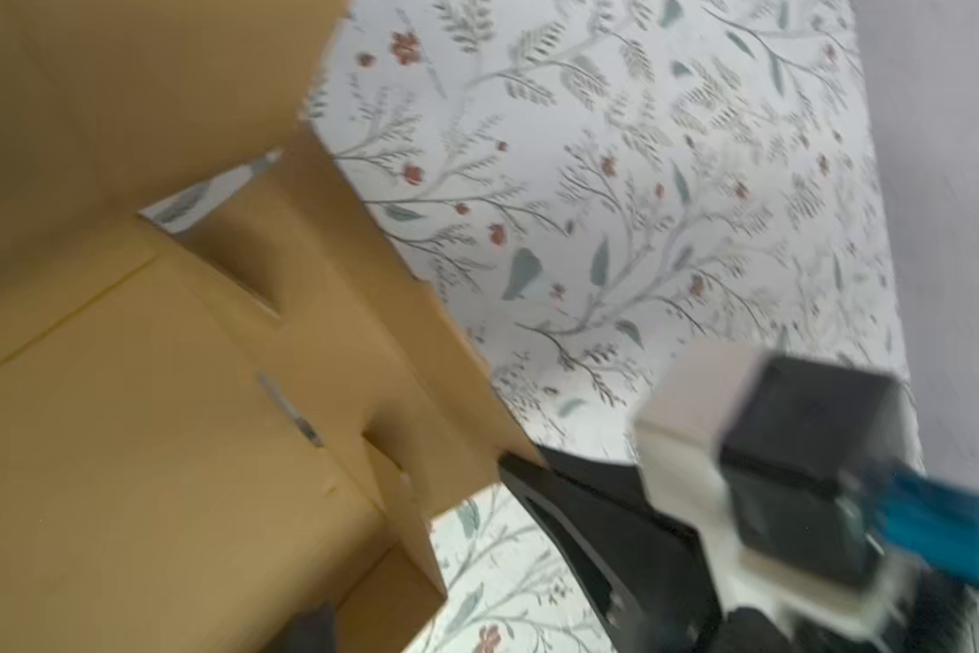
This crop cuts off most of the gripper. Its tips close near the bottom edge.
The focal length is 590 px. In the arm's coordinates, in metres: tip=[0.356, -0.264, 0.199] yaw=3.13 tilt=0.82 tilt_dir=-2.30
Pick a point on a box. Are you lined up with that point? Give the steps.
Box: at (90, 441)
Where the gripper would land if lowered straight down: (275, 475)
Offset right in the image ≈ -0.063 m
Offset up in the image ≈ 0.016 m
Image right, in the arm's axes = (cos(yaw), sin(yaw)) = (cos(3.13), sin(3.13)) = (-1.000, 0.012)
Image up, in the arm's axes = (-sin(yaw), cos(yaw)) = (-0.012, -1.000)
Move = offset right × image right + offset up × image up = -0.063 × (-1.000, 0.012) + 0.016 × (-0.012, -1.000) = (0.063, -0.017) m
New position = tip + move = (0.356, -0.264) + (0.063, -0.017) = (0.419, -0.281) m
Distance to move = √(0.063² + (-0.017)²) = 0.065 m
Lined up (within 0.02 m)? 0.065 ≥ 0.02, so no
